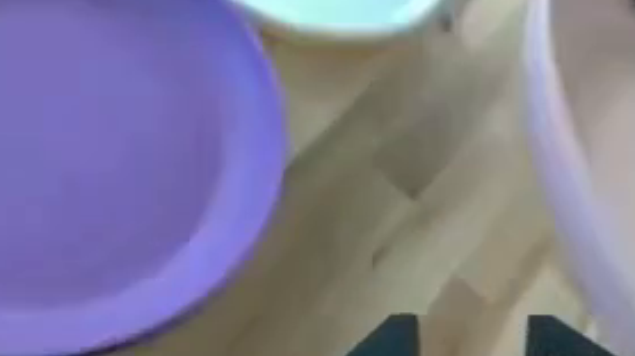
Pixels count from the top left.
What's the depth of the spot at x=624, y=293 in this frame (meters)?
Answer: 0.154m
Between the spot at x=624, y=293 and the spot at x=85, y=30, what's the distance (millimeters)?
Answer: 278mm
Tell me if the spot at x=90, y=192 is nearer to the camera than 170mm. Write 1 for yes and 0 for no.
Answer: 0
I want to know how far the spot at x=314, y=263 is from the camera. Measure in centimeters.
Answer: 40.1cm
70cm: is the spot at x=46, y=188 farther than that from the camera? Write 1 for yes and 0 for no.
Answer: 0
